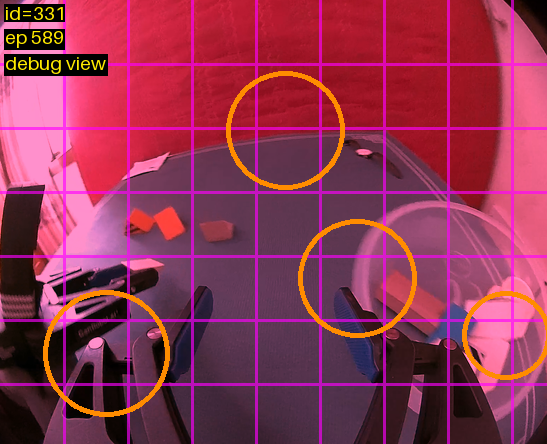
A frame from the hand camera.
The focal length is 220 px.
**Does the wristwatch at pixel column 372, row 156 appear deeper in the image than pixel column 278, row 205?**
Yes

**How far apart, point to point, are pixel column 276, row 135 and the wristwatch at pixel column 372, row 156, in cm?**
27.5 cm

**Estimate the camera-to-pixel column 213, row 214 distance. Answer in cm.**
29.9 cm

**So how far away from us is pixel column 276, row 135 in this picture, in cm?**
55.6 cm

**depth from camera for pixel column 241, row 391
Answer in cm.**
11.8 cm

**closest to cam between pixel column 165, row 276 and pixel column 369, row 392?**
Pixel column 369, row 392

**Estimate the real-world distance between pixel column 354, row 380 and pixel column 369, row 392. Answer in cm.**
1.5 cm

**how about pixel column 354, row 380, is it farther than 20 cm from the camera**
No

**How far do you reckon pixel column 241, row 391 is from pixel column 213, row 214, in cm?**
23.1 cm

